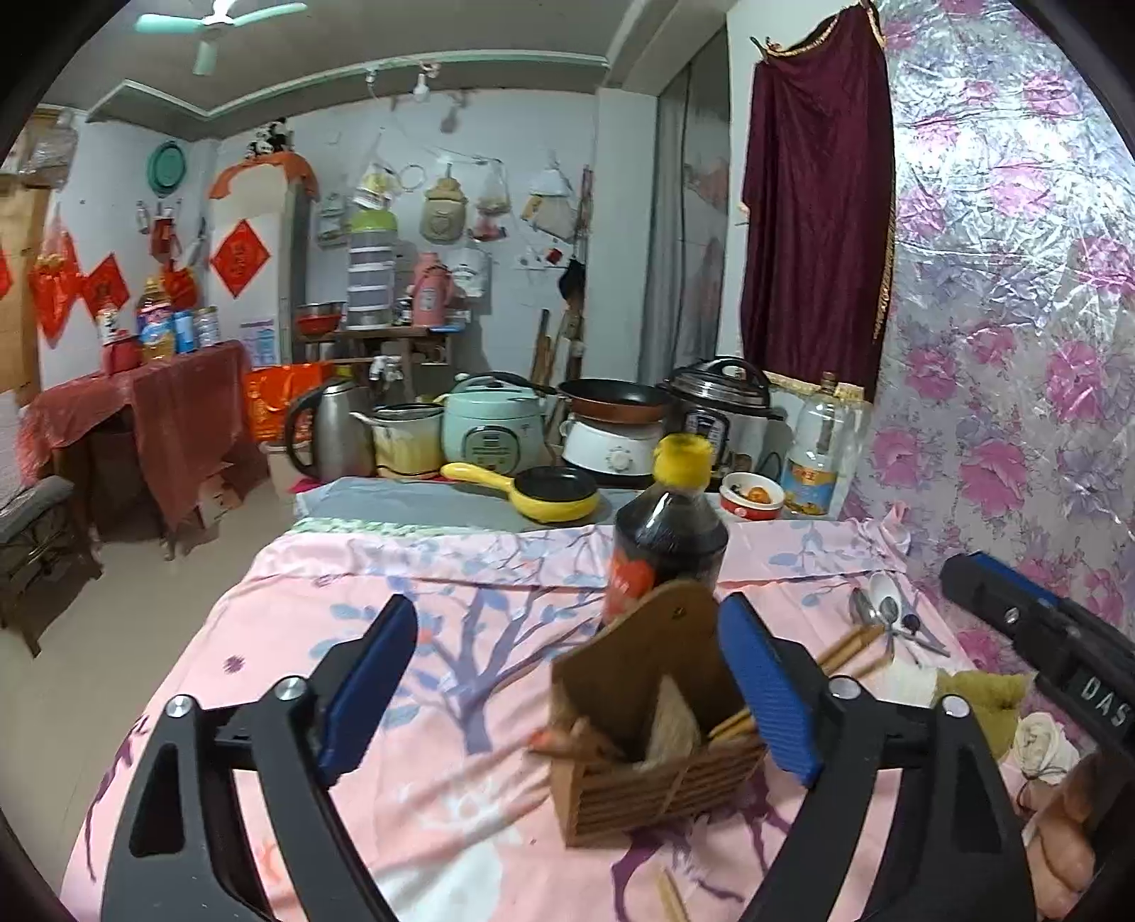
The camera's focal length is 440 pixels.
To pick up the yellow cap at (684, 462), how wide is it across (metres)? Looks like 0.034 m.
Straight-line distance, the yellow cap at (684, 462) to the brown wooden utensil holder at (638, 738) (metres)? Roughly 0.189 m in a straight line.
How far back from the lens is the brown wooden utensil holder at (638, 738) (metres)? That's 0.261 m.
